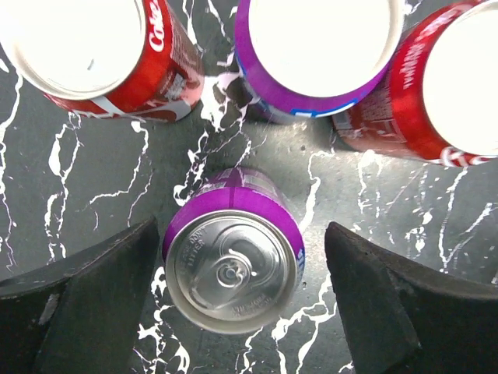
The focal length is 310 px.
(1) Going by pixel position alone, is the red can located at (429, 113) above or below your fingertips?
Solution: The red can located at (429, 113) appears above the fingertips in the 2D image.
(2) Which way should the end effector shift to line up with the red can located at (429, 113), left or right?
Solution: For the red can located at (429, 113), it's right.
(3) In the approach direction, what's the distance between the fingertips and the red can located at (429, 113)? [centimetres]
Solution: Roughly 1.0 centimetres ahead of the tips.
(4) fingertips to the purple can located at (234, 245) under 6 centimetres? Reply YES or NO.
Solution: YES
